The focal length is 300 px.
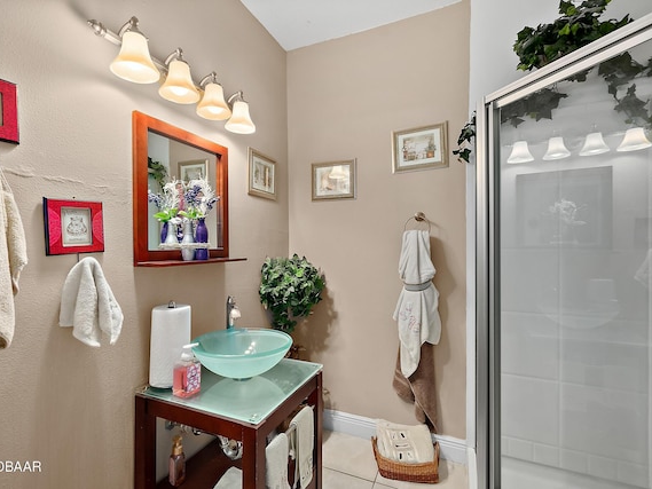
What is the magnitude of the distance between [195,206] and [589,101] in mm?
1538

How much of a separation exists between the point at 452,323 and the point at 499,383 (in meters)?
0.52

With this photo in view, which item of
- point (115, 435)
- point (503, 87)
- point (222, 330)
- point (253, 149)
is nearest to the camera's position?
point (115, 435)

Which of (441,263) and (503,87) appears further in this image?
(441,263)

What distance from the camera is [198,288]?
143 cm

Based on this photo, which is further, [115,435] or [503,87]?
[503,87]

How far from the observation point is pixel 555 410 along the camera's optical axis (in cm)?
129

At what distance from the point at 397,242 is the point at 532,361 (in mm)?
900

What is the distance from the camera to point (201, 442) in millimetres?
1466

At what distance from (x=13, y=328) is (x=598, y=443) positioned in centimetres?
191

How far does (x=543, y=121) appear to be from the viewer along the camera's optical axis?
4.03 feet

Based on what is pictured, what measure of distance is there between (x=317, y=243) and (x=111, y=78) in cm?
142

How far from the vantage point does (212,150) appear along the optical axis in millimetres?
1478

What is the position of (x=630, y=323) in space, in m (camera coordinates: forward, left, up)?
(1.08, -1.05, -0.27)

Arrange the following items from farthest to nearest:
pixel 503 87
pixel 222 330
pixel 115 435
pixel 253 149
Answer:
pixel 253 149 → pixel 222 330 → pixel 503 87 → pixel 115 435

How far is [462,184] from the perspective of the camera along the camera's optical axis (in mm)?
1782

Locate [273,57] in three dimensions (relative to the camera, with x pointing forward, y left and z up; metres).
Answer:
(2.05, 0.36, 1.28)

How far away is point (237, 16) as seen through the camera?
171cm

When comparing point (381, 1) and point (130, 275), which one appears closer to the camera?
point (130, 275)

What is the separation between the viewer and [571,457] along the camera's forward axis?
1234mm

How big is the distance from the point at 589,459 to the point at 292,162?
2.15 m

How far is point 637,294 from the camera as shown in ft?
3.44

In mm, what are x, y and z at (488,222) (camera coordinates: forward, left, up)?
(1347, -710, 96)
